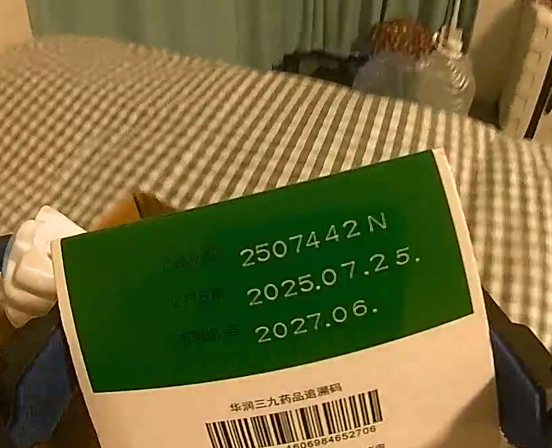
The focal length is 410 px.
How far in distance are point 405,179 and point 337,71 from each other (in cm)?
206.4

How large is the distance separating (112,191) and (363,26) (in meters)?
2.010

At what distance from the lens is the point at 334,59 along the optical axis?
6.844 feet

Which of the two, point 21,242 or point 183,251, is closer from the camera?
point 183,251

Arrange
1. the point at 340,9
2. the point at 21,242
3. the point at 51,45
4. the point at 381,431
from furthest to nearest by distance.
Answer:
the point at 340,9, the point at 51,45, the point at 21,242, the point at 381,431

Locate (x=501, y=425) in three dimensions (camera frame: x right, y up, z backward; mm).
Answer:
(52, -50, -79)

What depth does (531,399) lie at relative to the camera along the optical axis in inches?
2.63

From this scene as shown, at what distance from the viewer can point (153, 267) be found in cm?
9.0

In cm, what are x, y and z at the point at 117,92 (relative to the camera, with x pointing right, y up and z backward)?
(-21.4, 17.1, -50.2)

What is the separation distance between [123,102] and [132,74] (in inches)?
2.90

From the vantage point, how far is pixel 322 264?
0.286 ft

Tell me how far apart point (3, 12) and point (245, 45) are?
45.20 inches

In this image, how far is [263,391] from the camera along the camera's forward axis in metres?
0.084

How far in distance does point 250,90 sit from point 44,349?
0.466 metres

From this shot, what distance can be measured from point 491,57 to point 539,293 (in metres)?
1.862

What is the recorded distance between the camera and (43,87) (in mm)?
481

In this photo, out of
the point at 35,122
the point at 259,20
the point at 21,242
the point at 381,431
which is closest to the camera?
the point at 381,431

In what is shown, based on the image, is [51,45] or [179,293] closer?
[179,293]

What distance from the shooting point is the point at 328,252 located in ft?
0.287

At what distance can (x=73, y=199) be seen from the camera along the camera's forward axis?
0.383 m

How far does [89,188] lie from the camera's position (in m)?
0.393

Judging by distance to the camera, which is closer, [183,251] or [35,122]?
[183,251]

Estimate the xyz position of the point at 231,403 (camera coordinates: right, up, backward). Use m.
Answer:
(-0.010, -0.039, -0.083)
